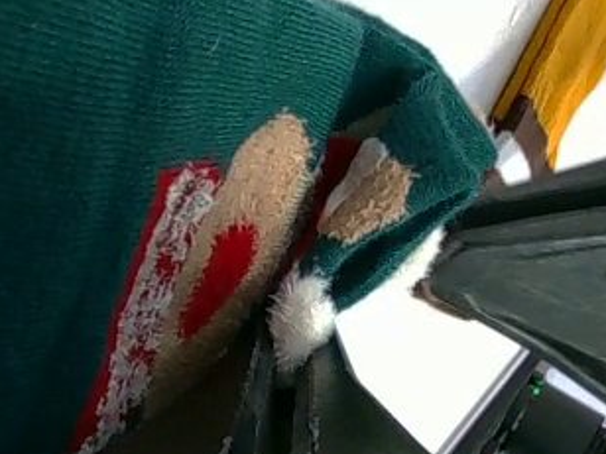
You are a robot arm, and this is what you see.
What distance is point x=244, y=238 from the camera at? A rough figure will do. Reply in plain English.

Somewhere near 5 inches.

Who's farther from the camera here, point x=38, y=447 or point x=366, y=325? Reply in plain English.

Point x=366, y=325 sits farther back.

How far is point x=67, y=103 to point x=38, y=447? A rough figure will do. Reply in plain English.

2 inches or so.

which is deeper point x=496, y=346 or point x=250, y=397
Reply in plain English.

Point x=496, y=346 sits farther back.

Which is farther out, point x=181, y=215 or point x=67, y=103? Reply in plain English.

point x=181, y=215

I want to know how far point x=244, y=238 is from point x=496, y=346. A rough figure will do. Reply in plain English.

roughly 14 inches

